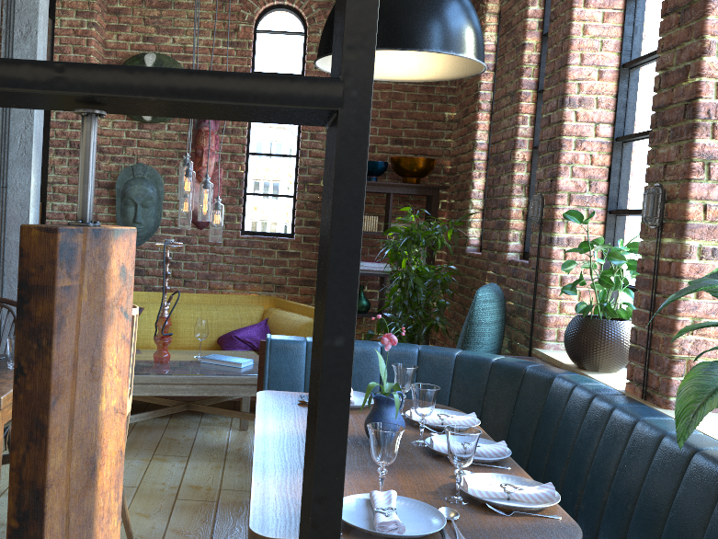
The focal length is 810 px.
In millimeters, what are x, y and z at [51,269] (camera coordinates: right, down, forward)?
(-99, 0, 253)

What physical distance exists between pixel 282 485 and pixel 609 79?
271cm

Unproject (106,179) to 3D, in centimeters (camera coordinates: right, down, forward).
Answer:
(-193, -69, 601)

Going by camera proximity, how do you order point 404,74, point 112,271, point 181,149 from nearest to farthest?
1. point 112,271
2. point 404,74
3. point 181,149

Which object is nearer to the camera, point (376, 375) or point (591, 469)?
point (591, 469)

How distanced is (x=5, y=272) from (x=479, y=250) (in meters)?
3.09

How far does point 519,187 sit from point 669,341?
2.01 metres

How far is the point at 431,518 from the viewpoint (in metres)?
2.01

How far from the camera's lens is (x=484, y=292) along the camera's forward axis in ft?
13.4

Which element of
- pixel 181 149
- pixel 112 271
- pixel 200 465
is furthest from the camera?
pixel 181 149

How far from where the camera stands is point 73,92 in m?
0.25

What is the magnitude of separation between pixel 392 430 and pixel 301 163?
422 centimetres

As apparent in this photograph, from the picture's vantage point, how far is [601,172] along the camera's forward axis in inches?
158

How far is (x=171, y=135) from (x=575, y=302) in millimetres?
3367

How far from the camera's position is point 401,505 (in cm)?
209

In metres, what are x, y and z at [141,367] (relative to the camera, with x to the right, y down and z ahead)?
(-1.19, 0.54, 4.33)

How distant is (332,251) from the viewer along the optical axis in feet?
0.88

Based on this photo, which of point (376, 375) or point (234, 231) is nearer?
point (376, 375)

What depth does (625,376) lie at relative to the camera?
345cm

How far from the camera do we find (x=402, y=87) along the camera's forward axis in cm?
622

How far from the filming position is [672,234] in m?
2.88

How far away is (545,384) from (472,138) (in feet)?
8.64

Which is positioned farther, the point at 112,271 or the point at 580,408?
the point at 580,408
